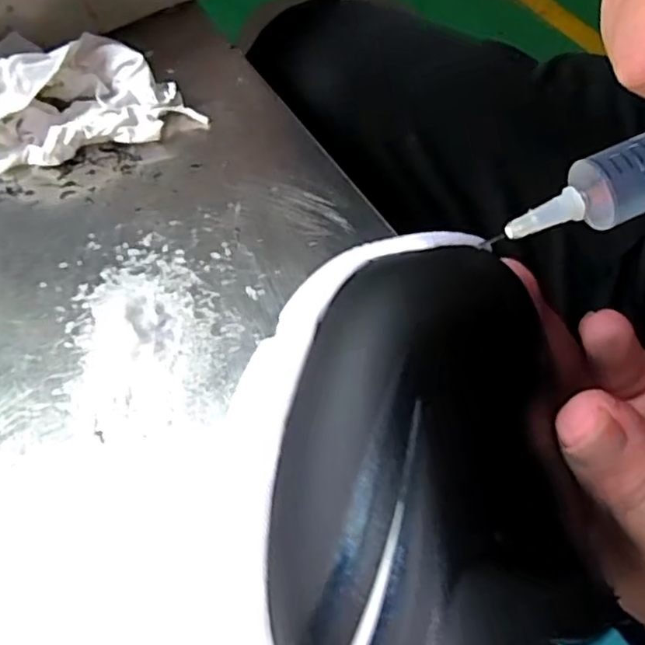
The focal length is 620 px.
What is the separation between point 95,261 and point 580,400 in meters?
0.229

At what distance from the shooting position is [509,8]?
1.334 meters

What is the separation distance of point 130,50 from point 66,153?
0.059m

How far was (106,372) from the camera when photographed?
0.270 m

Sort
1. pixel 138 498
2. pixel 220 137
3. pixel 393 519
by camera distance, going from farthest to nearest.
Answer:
pixel 220 137
pixel 138 498
pixel 393 519

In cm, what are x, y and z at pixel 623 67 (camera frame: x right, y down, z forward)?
(8.5, -7.3, 16.0)

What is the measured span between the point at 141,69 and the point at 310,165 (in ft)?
0.309

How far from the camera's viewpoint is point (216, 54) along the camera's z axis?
0.339 metres

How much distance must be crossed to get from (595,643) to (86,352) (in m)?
0.226

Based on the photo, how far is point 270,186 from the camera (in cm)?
30.1

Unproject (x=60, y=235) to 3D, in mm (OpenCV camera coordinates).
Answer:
(-117, -42, 299)

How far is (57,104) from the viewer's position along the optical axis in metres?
0.319

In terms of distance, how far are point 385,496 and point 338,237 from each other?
0.191m

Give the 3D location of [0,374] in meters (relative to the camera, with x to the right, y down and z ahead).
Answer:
(-0.128, 0.019, 0.275)

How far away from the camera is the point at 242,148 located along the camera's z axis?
12.19 inches

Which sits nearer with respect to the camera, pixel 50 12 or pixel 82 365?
pixel 82 365

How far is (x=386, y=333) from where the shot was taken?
11.7cm

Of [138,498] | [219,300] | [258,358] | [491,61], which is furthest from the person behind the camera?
[491,61]

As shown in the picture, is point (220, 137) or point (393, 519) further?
point (220, 137)

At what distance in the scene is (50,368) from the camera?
0.896 feet

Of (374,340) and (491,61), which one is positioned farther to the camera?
(491,61)

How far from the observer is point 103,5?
333 mm

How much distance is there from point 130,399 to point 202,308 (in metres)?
0.046
